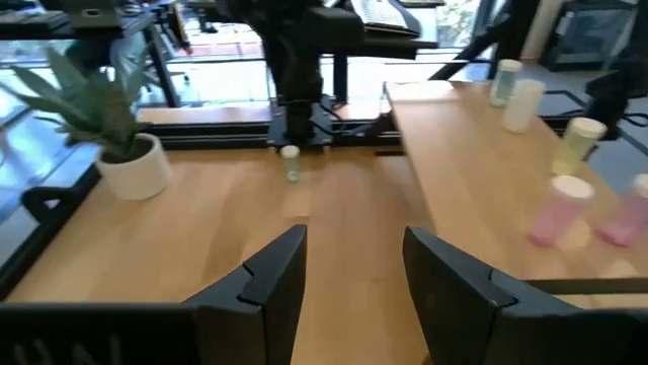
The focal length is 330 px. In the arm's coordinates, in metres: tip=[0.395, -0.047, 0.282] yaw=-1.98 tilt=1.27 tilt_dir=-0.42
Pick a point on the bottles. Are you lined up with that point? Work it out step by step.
Bottles: pixel (562, 207)
Spot straight below the gripper: below the image
Gap right in the image ~ 0.174 m
Gap up in the image ~ 0.115 m
Image right, in the arm's axes = (cos(yaw), sin(yaw)) = (cos(-1.98), sin(-1.98)) = (-0.398, -0.917)
Image up, in the arm's axes = (-sin(yaw), cos(yaw)) = (0.917, -0.398)
Move = gap right * image right + gap up * image up = 0.174 * (-0.398, -0.917) + 0.115 * (0.917, -0.398) = (0.036, -0.205) m
Target = tip + move = (0.395, -0.047) + (0.036, -0.205) = (0.431, -0.252) m
Distance to move = sqrt(0.036**2 + (-0.205)**2) = 0.208 m
Lined up (within 0.02 m)? 0.208 >= 0.02, so no
